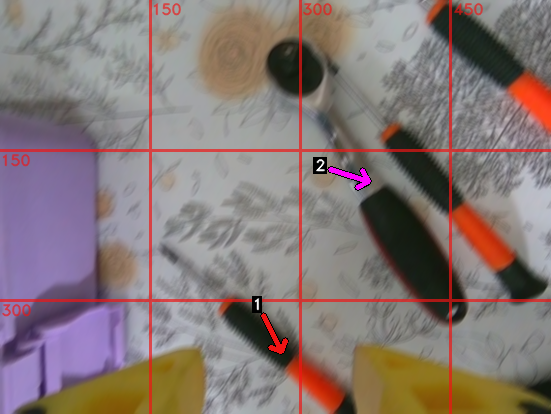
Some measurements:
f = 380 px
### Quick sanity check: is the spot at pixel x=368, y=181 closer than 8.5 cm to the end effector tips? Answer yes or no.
No.

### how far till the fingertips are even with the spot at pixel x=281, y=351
7.9 cm.

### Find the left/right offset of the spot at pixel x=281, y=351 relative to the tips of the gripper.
0.3 cm right.

